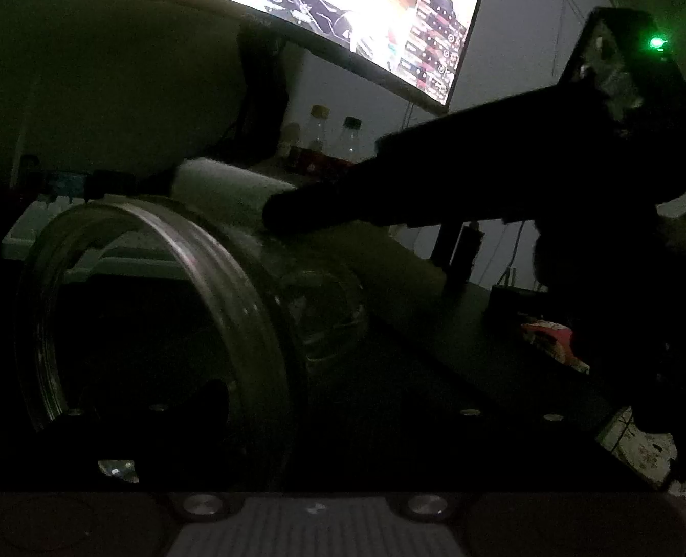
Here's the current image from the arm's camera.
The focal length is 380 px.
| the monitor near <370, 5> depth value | 15.5 inches |
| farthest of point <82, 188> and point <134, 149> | point <134, 149> |
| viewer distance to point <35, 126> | 15.4 inches |
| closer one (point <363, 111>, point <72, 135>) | point <72, 135> |
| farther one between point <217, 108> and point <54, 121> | point <217, 108> |
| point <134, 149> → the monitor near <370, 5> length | 15.8 inches |
